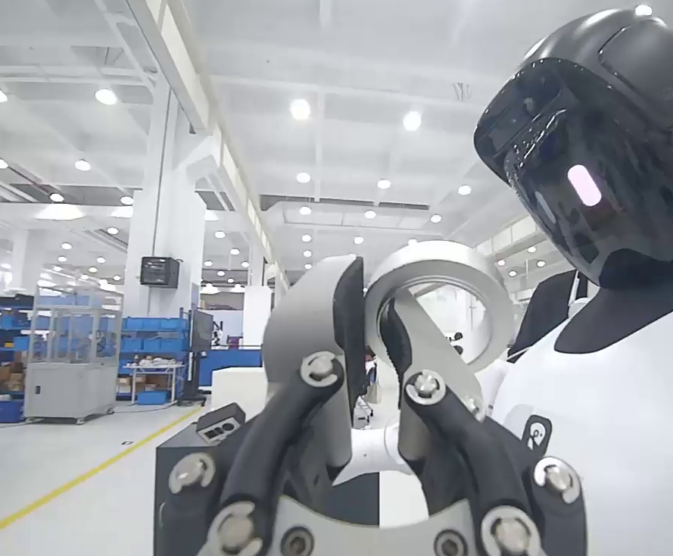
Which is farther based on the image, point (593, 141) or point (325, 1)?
point (325, 1)

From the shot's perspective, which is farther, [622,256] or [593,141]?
[622,256]

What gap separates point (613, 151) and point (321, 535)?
1.099 ft

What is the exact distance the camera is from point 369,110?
19.675 feet

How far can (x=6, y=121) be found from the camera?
6276 millimetres

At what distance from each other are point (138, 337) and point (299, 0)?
18.476 feet

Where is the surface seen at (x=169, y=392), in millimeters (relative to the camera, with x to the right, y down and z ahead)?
(-3053, 2080, 6765)

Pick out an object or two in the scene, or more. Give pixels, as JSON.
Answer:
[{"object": "large silver metal ring", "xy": [463, 286]}]

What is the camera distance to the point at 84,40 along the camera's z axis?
16.313ft

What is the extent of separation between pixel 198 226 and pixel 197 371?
273.2 centimetres

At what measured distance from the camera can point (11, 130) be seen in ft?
21.000

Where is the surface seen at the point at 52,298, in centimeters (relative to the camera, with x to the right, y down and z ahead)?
(-433.7, 30.6, 577.2)

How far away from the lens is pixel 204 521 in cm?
6.8

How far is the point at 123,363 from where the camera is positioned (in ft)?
21.380

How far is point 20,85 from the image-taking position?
19.014 ft

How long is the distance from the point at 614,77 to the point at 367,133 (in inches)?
263.27

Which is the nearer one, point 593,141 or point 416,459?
point 416,459

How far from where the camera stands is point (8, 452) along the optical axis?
12.477 feet
